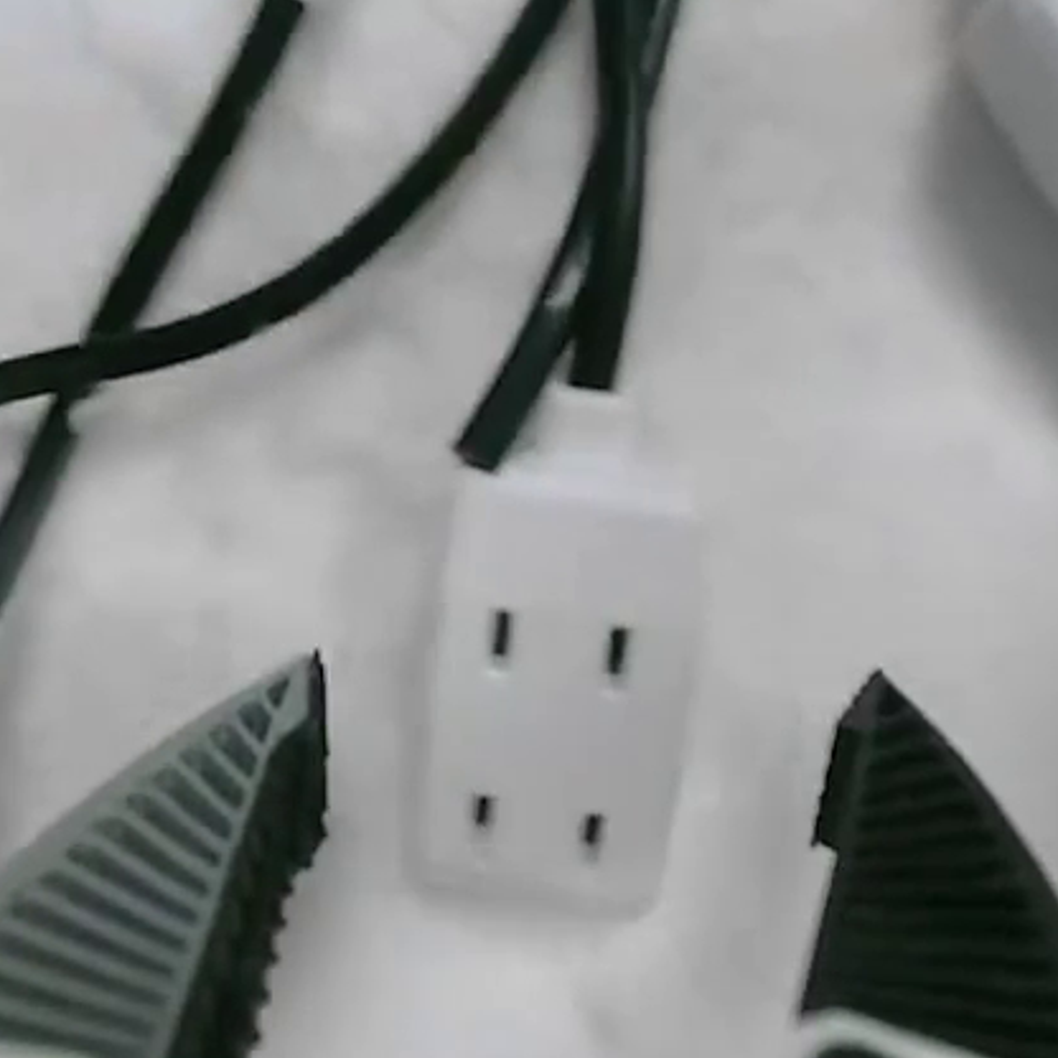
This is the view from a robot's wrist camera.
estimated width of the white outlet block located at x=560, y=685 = 1.1 inches
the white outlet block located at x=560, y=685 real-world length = 2.3 inches
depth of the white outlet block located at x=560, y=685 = 5.1 inches
